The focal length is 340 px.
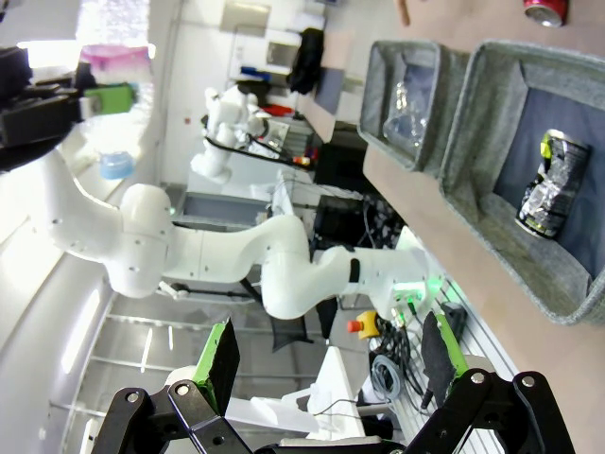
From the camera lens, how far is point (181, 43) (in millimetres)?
3897

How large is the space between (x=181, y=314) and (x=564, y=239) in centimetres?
329.2

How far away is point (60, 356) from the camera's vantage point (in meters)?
2.16

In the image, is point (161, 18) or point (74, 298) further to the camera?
point (161, 18)

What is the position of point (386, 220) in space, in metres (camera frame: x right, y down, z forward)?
(0.671, -0.113, 2.684)

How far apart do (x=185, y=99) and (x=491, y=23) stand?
4458 millimetres

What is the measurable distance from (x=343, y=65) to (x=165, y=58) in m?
3.41

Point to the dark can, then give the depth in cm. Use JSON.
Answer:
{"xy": [548, 184], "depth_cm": 28.8}

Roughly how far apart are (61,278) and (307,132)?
211.4 centimetres

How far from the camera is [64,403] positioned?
2047 mm

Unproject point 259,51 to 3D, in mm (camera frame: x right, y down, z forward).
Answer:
(-519, -2308, 3942)

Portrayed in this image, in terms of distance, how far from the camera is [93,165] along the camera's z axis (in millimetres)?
2589

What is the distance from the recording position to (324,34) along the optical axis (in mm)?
1710

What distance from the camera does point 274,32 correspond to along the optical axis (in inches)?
151.87

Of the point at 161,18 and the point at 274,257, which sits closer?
the point at 274,257

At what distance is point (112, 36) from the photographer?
0.635ft

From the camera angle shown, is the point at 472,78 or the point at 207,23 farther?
the point at 207,23

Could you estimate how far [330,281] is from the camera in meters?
0.75
